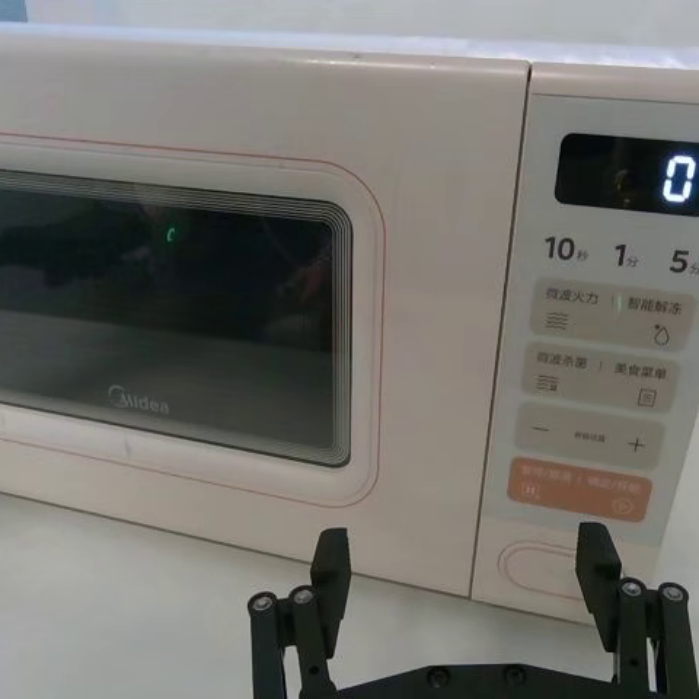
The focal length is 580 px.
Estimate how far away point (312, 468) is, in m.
0.279
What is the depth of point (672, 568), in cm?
33.6
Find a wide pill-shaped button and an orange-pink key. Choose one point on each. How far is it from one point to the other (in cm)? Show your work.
Wide pill-shaped button: pixel (545, 564), depth ≈ 26.3 cm
Orange-pink key: pixel (581, 485), depth ≈ 24.4 cm
Difference across the image ≈ 4.2 cm
Depth difference = 26.3 - 24.4 = 1.9 cm
Straight-line distance = sqrt(difference across the image^2 + depth difference^2) = sqrt(4.2^2 + 1.9^2) = 4.6 cm
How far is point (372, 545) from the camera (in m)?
0.284
